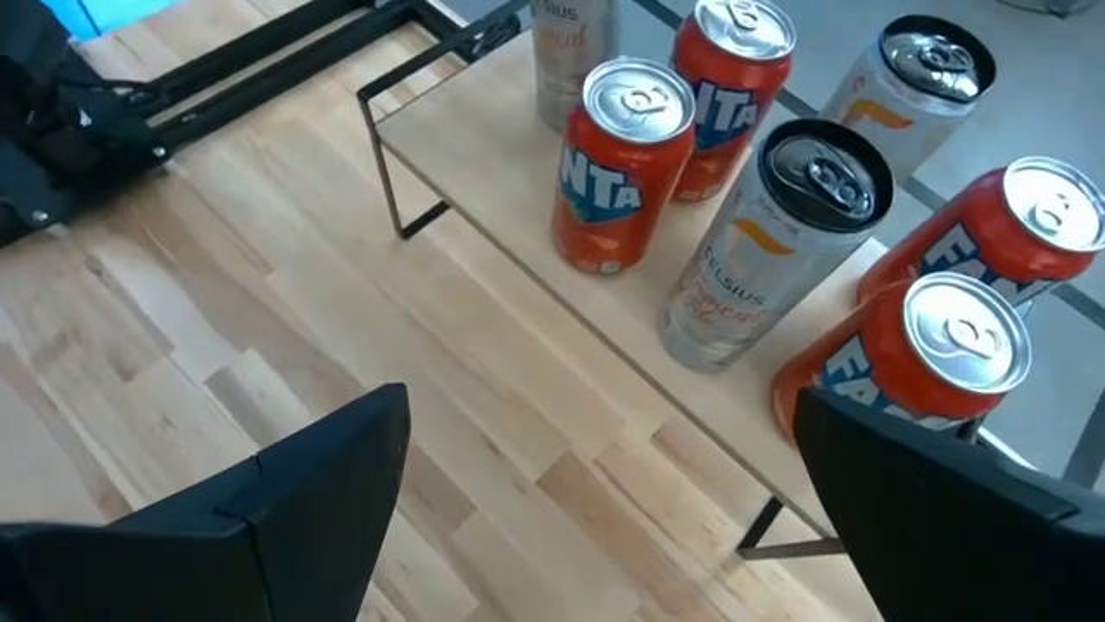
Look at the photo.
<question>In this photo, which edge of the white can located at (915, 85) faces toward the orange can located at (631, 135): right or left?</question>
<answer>Left</answer>
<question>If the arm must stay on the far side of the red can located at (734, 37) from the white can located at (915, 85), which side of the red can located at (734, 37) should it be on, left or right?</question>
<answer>Left</answer>
